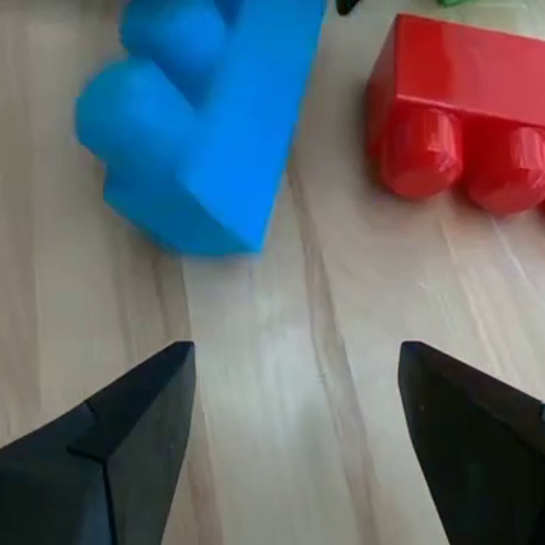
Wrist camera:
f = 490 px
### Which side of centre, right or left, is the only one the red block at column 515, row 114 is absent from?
left

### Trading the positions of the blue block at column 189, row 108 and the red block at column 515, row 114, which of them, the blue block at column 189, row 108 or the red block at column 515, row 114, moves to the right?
the blue block

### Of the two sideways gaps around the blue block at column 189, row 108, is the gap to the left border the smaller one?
yes

